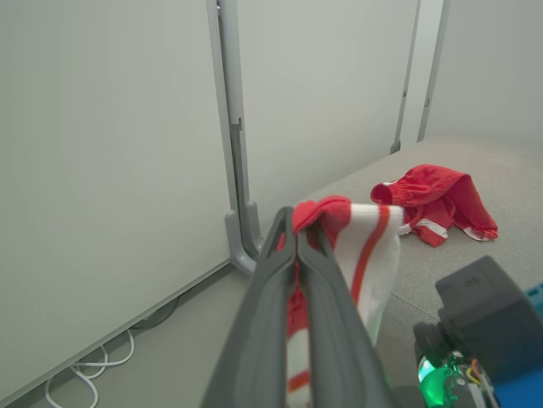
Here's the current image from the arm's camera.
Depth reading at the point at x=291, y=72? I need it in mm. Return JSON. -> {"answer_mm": 815}
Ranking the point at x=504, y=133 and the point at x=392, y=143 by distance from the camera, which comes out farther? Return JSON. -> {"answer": "point at x=392, y=143"}
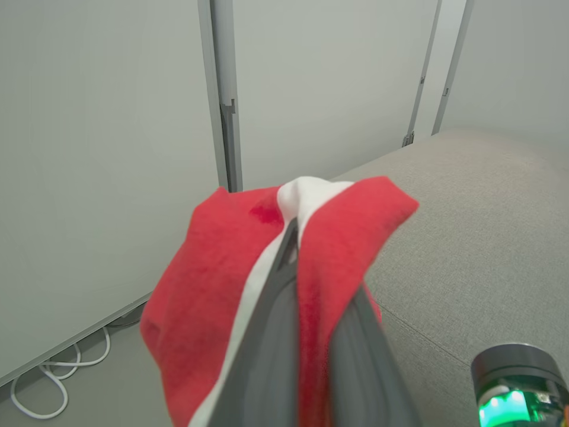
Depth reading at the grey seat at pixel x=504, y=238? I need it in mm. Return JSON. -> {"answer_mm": 449}
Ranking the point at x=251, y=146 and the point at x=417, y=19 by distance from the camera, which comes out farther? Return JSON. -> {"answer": "point at x=417, y=19"}
